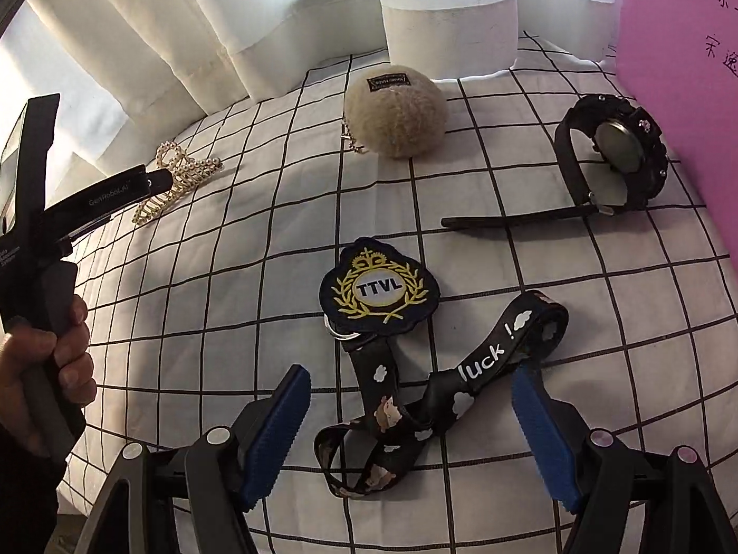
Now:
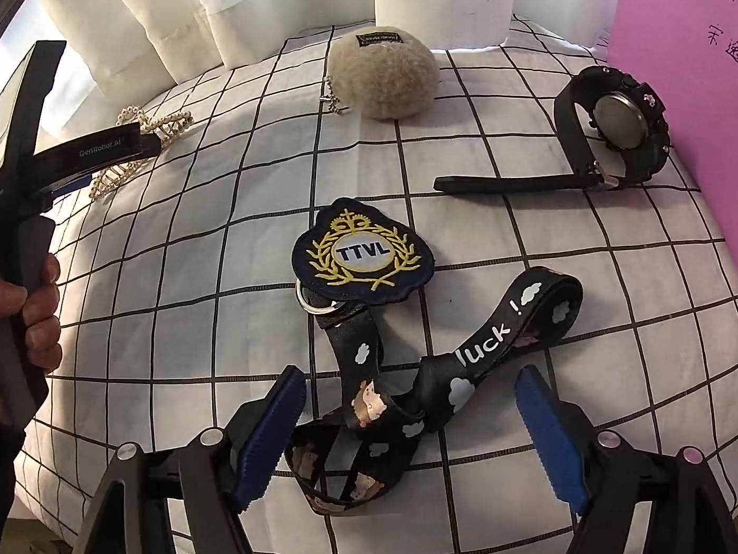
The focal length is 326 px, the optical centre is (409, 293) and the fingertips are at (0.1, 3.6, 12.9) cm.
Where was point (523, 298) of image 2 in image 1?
[516, 323]
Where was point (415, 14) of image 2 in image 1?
[423, 47]
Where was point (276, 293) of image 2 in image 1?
[310, 321]
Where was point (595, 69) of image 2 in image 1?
[591, 98]
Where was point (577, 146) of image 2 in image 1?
[574, 178]
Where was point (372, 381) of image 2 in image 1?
[392, 397]
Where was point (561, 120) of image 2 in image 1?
[559, 153]
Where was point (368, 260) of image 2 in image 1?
[383, 295]
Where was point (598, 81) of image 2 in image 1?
[596, 109]
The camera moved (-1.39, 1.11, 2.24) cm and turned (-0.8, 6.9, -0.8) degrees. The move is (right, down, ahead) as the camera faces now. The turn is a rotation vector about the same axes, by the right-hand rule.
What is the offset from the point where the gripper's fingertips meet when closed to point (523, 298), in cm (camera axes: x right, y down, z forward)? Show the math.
Match in image 1: (516, 323)
Lens distortion: small
Without the rotation = (516, 323) rotated by (0.8, -6.9, 0.8) degrees = (473, 319)
Shift in x = 473 - 523 = -50 px
Pixels from centre = 473 - 409 = 64 px
Depth = (focal length × move right - pixels from centre × move ahead) / shift = (326 × (-1.39) - 64 × 2.24) / (-50) = (-453.14 - 143.36) / (-50) = -596.5 / (-50) = 11.9 cm
Right of the camera ≈ 4.4 cm
Down from the camera ≈ 0.2 cm
Offset = (right, down, depth) - fingertips = (4.4, 0.2, 11.9) - (0.1, 3.6, 12.9) = (4.3, -3.4, -1.0) cm
If I closed now, would that point be between the fingertips? no
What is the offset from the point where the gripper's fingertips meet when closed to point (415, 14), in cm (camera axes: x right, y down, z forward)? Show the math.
Match in image 1: (423, 47)
Lens distortion: too large to triangulate
Depth by eye ≈ 16.8 cm
Right of the camera ≈ 0.5 cm
Down from the camera ≈ -19.9 cm
Offset = (right, down, depth) - fingertips = (0.5, -19.9, 16.8) - (0.1, 3.6, 12.9) = (0.4, -23.5, 3.9) cm
If I closed now, would that point be between the fingertips? no
